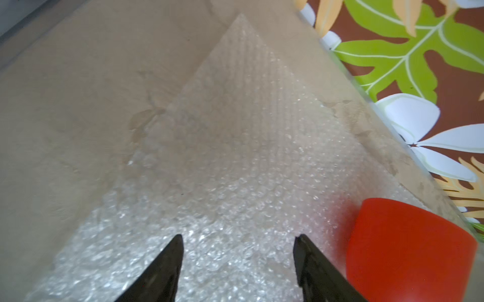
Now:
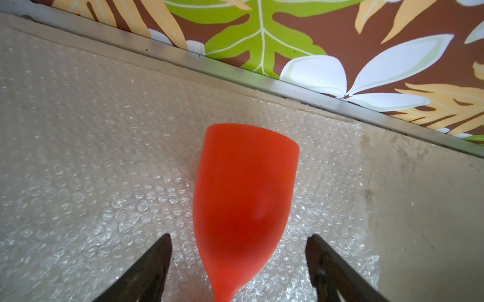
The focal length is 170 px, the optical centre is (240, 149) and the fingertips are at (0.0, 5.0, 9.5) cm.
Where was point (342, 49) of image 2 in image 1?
[452, 106]
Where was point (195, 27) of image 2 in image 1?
[350, 24]
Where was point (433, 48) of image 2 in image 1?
out of view
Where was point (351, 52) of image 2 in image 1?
[456, 112]
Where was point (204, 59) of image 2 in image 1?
[331, 54]
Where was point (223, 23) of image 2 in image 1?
[378, 35]
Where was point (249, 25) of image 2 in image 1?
[398, 48]
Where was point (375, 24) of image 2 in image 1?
out of view
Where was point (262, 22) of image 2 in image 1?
[411, 51]
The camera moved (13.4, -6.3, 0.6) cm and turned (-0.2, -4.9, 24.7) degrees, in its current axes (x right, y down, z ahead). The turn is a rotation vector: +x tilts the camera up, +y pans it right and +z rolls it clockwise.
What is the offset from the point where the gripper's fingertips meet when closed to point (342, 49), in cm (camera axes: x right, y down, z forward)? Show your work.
In image 1: (452, 106)
Lens distortion: small
Corrected for the turn = (452, 106) rotated by (0.2, 4.9, -24.7) degrees = (450, 3)
Shift in x = 450 - 342 = 108 px
Pixels from centre = 450 - 240 = 210 px
Depth = (focal length * move right - pixels from centre * move ahead) / shift = (170 * 13.4 - 210 * 0.6) / 108 = (2278 - 126) / 108 = 2152 / 108 = 19.9 cm
Right of the camera: about 12.0 cm
Down from the camera: about -11.0 cm
Offset = (right, down, depth) - fingertips = (12.0, -11.0, 19.9) - (0.0, 5.0, 9.5) = (12.0, -16.0, 10.4) cm
Between the fingers? no
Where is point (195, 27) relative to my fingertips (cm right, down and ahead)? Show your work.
In image 1: (350, 24)
Lens distortion: small
Corrected for the turn = (350, 24) rotated by (0.2, 4.9, -24.7) degrees = (304, -22)
Shift in x = 304 - 195 = 109 px
Pixels from centre = 304 - 240 = 64 px
Depth = (focal length * move right - pixels from centre * move ahead) / shift = (170 * 13.4 - 64 * 0.6) / 109 = (2278 - 38.4) / 109 = 2239.6 / 109 = 20.5 cm
Right of the camera: about -5.5 cm
Down from the camera: about -13.8 cm
Offset = (right, down, depth) - fingertips = (-5.5, -13.8, 20.5) - (0.0, 5.0, 9.5) = (-5.5, -18.8, 11.0) cm
Between the fingers? no
